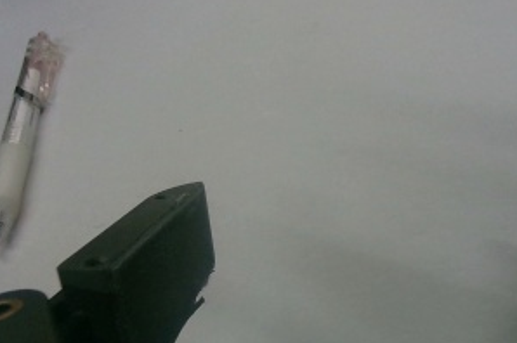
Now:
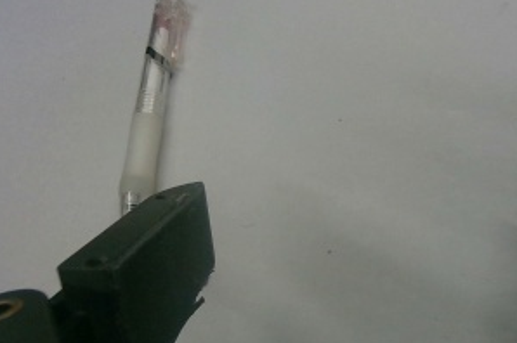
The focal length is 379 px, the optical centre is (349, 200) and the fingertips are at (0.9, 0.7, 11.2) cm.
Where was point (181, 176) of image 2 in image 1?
[49, 196]
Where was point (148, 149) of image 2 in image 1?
[14, 174]
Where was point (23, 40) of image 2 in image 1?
out of view
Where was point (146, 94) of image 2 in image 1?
[14, 127]
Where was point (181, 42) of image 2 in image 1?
[52, 80]
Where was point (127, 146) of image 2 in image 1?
out of view
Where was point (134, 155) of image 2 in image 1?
out of view
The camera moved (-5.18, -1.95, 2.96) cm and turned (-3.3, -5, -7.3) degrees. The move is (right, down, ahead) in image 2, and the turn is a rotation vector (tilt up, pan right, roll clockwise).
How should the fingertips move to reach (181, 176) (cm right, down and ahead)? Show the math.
In image 1: (49, 196)
Lens distortion: small
Without the rotation = (49, 196) rotated by (3.3, 5, 7.3) degrees = (102, 141)
Shift in x = 102 - 181 = -79 px
Pixels from centre = 102 - 349 = -247 px
Depth = (focal length * move right - pixels from centre * move ahead) / shift = (379 * (-5.18) - (-247) * 2.96) / (-79) = (-1963.22 - (-731.12)) / (-79) = -1232.1 / (-79) = 15.6 cm
Right of the camera = (x - centre x) * depth / focal length = (181 - 349) * 15.6 / 379 = -6.9 cm
Down from the camera = (y - centre y) * depth / focal length = (176 - 200) * 15.6 / 379 = -1.0 cm
From the fingertips = (right, down, depth) - fingertips = (-6.9, -1.0, 15.6) - (0.9, 0.7, 11.2) = (-7.8, -1.7, 4.4) cm
Between the fingers? no
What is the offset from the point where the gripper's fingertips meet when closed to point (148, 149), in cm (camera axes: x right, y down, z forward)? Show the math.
In image 1: (14, 174)
Lens distortion: small
Without the rotation = (14, 174) rotated by (3.3, 5, 7.3) degrees = (73, 117)
Shift in x = 73 - 148 = -75 px
Pixels from centre = 73 - 349 = -276 px
Depth = (focal length * move right - pixels from centre * move ahead) / shift = (379 * (-5.18) - (-276) * 2.96) / (-75) = (-1963.22 - (-816.96)) / (-75) = -1146.26 / (-75) = 15.3 cm
Right of the camera ≈ -8.3 cm
Down from the camera ≈ -2.1 cm
From the fingertips = (right, down, depth) - fingertips = (-8.3, -2.1, 15.3) - (0.9, 0.7, 11.2) = (-9.2, -2.8, 4.1) cm
Between the fingers? no
